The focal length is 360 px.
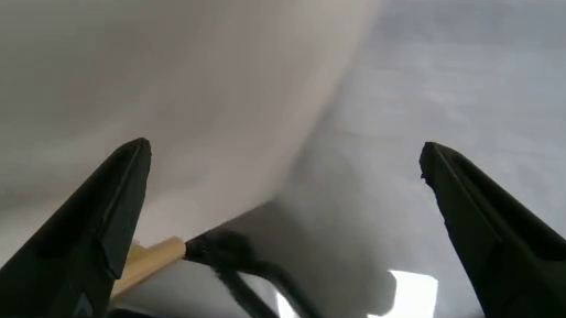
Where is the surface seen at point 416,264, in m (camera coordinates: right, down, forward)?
(0.255, 0.203, 0.703)

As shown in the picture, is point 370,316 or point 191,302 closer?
point 191,302

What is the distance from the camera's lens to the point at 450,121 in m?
0.677

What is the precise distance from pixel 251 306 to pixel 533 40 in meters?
0.637

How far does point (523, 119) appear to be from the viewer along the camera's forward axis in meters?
0.654

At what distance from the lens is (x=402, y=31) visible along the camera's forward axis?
0.668 metres

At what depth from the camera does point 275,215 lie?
2.443 ft

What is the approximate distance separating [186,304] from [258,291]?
11.1cm

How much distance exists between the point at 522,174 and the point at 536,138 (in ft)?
0.222

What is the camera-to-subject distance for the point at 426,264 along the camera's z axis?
2.294ft

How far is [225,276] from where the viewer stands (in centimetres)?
49.3

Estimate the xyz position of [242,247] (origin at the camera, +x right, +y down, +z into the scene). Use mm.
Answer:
(-86, 187, 758)

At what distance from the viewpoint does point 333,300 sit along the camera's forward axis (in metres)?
0.733

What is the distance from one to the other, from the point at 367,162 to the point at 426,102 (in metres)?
0.153

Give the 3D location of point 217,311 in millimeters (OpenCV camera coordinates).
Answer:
(-93, 217, 503)

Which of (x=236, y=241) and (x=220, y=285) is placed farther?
(x=236, y=241)

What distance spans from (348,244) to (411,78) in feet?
1.111

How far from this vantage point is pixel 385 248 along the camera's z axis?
2.334 ft

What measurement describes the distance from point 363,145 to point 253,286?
0.356 meters

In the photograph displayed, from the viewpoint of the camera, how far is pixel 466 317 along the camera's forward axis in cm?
69.3

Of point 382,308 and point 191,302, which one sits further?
point 382,308
